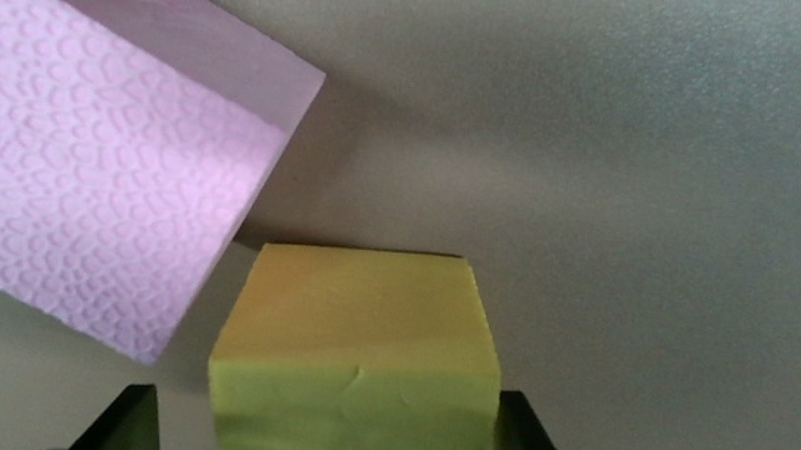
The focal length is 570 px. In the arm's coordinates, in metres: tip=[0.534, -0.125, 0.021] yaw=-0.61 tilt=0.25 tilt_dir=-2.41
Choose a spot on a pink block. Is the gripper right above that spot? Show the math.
Pink block: pixel (103, 124)
Going straight down, the gripper lands at: (326, 418)
Error right in the picture: about -0.031 m
Error up in the picture: about 0.093 m
Picture right, in the arm's axes = (cos(yaw), sin(yaw)) = (cos(-0.61), sin(-0.61)) = (0.820, -0.573)
Picture up, in the arm's axes = (-sin(yaw), cos(yaw)) = (0.573, 0.820)
Move = error right * picture right + error up * picture up = -0.031 * (0.820, -0.573) + 0.093 * (0.573, 0.820) = (0.028, 0.094) m
New position = tip + move = (0.534, -0.125) + (0.028, 0.094) = (0.562, -0.031) m
Length of the move = sqrt(0.028^2 + 0.094^2) = 0.098 m
Lined up (within 0.02 m)? 0.098 >= 0.02, so no
